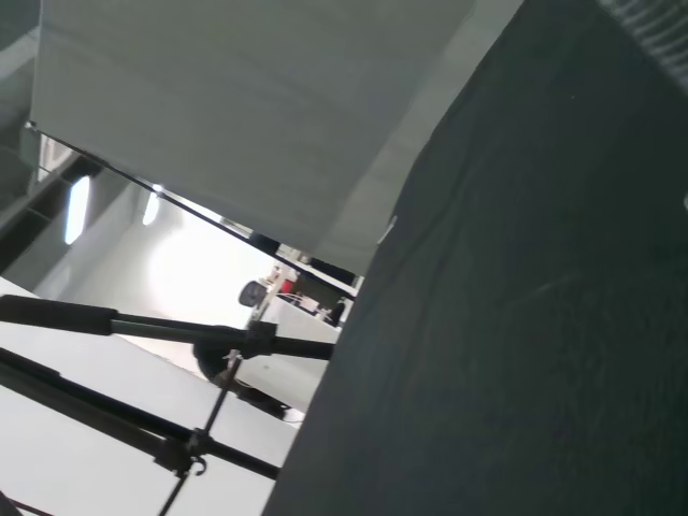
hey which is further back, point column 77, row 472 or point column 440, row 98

Point column 77, row 472

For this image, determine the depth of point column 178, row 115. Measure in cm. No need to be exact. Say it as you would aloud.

One hundred ninety-nine centimetres

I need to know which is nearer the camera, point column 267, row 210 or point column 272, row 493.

Point column 272, row 493

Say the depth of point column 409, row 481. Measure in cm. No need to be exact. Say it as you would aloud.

Twenty-eight centimetres

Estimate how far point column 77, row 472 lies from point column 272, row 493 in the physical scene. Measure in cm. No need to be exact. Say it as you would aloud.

One hundred sixty-eight centimetres

